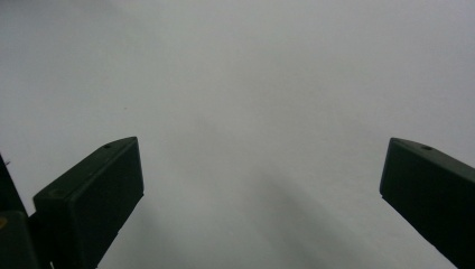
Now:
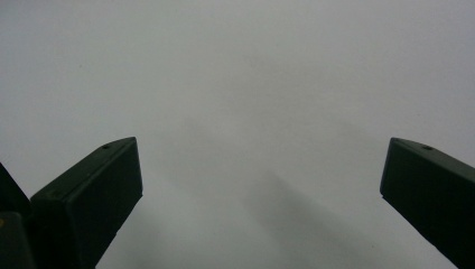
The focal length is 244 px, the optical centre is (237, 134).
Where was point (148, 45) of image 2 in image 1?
[203, 92]
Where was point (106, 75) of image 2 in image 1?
[154, 124]
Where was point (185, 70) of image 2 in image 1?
[245, 132]
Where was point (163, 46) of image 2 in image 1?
[220, 96]
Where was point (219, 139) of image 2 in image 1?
[282, 235]
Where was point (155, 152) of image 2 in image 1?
[204, 239]
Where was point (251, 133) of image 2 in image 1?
[322, 234]
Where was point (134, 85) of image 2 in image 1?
[185, 143]
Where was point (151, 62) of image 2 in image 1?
[206, 115]
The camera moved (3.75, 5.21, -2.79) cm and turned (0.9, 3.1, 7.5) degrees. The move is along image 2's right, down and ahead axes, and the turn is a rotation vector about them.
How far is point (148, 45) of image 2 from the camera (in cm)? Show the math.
Same point in image 1: (203, 92)
Lens distortion: small
Without the rotation = (203, 92) rotated by (-0.9, -3.1, -7.5) degrees = (185, 101)
Shift in y = 101 - 45 = 56 px
Pixels from centre = 101 - 134 = -33 px
Depth = (focal length * move down - pixels from centre * move ahead) / shift = (244 * 5.21 - (-33) * (-2.79)) / 56 = (1271.24 - 92.07) / 56 = 1179.17 / 56 = 21.1 cm
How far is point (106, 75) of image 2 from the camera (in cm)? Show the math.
Same point in image 1: (154, 124)
Lens distortion: small
Without the rotation = (154, 124) rotated by (-0.9, -3.1, -7.5) degrees = (139, 140)
Shift in y = 140 - 75 = 65 px
Pixels from centre = 140 - 134 = 6 px
Depth = (focal length * move down - pixels from centre * move ahead) / shift = (244 * 5.21 - 6 * (-2.79)) / 65 = (1271.24 - (-16.74)) / 65 = 1287.98 / 65 = 19.8 cm
